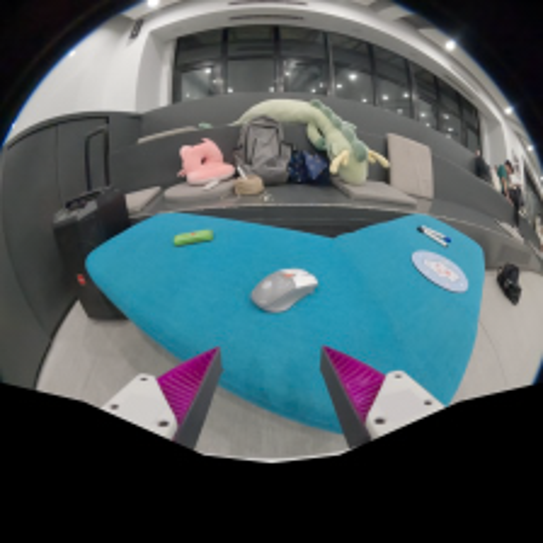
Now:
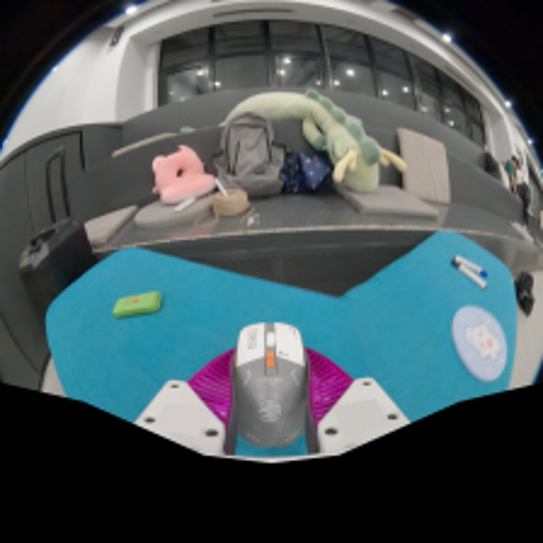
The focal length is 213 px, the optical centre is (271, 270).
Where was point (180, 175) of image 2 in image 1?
[204, 163]
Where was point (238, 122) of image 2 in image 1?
[255, 122]
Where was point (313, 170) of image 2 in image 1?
[314, 165]
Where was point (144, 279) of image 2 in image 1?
[191, 228]
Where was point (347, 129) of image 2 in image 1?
[343, 133]
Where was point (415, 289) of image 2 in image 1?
[385, 238]
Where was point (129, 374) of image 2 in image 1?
[196, 270]
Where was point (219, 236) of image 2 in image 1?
[244, 206]
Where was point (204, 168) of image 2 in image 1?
[224, 159]
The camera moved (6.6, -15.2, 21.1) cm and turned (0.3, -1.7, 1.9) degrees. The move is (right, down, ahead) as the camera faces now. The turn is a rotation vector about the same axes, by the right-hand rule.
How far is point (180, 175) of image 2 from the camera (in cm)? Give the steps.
Match in image 1: (204, 163)
Lens distortion: too large to triangulate
Depth: about 96.8 cm
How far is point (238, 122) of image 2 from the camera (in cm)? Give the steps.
Match in image 1: (255, 122)
Lens distortion: too large to triangulate
Depth: about 81.6 cm
